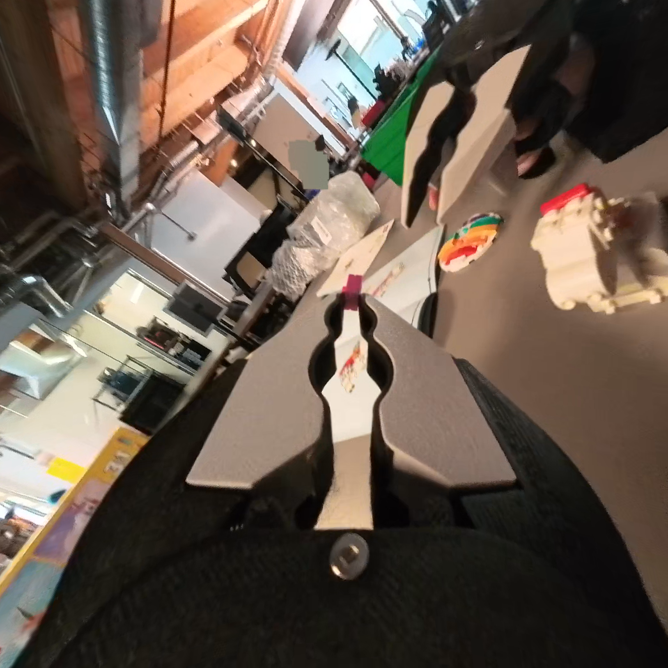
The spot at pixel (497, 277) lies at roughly twenty-three centimetres from the camera.
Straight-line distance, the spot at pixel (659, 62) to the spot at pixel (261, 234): two hundred twelve centimetres.
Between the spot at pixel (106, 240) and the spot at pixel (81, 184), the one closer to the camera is the spot at pixel (81, 184).
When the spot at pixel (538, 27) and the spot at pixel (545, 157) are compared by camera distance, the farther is the spot at pixel (545, 157).
